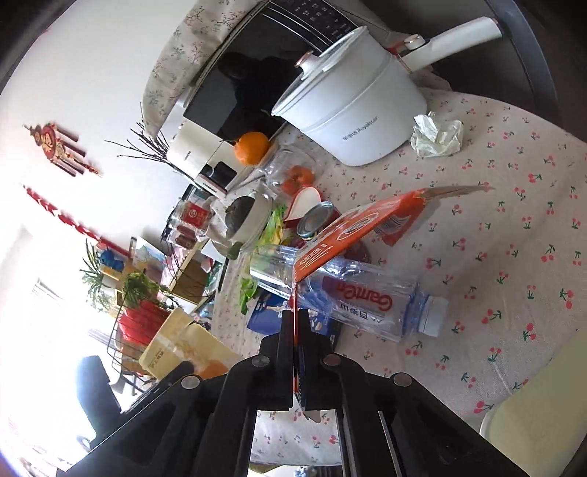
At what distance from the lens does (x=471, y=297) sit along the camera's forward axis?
147 millimetres

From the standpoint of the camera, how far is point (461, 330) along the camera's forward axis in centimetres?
14.3

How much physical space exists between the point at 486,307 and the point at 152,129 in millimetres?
680

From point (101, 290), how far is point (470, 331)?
2197mm

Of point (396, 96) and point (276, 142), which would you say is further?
point (276, 142)

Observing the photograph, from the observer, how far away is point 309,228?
26.3 centimetres

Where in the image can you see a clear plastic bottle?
(352,297)

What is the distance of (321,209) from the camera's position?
0.893ft

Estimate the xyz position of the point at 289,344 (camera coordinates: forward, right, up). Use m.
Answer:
(0.089, -0.002, -0.036)

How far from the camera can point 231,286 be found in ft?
1.951

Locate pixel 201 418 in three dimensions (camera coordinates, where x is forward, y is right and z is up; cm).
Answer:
(5.6, -3.1, -5.3)

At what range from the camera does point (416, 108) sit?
248 millimetres

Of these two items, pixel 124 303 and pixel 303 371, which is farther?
pixel 124 303

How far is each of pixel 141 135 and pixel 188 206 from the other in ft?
1.311

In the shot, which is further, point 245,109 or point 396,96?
point 245,109

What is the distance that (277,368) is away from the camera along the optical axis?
0.256 feet

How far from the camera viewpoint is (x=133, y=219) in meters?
1.123

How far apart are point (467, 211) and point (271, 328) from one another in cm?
29.5
